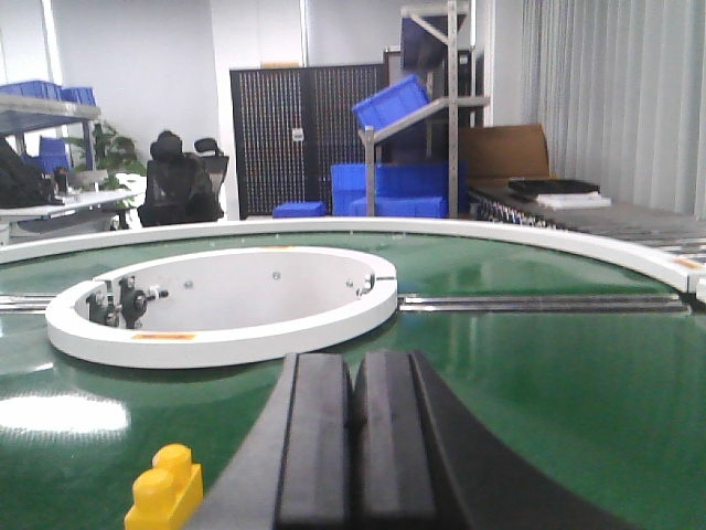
Q1. How long would a straight line from the yellow brick at column 166, row 489 to pixel column 139, row 297 be?
A1. They're about 760 mm apart.

Q2. Now determine: pixel column 235, row 278 or the yellow brick at column 166, row 489, which is farther from the camera?
A2. It would be pixel column 235, row 278.

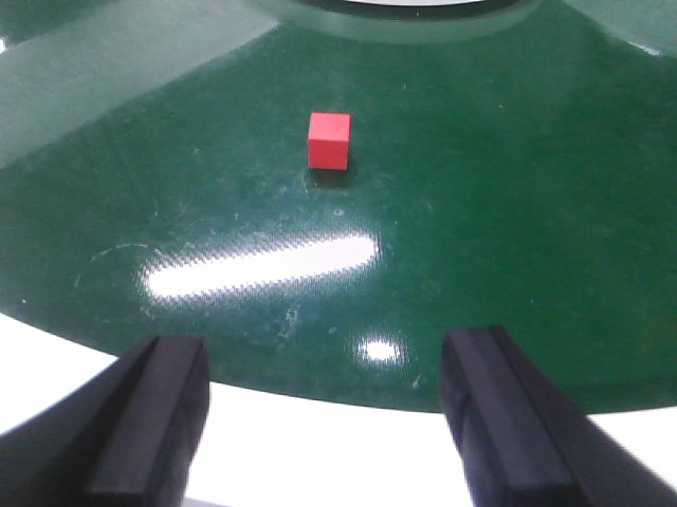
Q3. How long would a straight line from the red cube at column 329, row 141 to pixel column 282, row 324 be?
A3. They're about 163 mm apart.

Q4. Now determine: pixel column 311, row 267 or pixel column 96, row 107, which is farther from the camera?
A4. It would be pixel column 96, row 107.

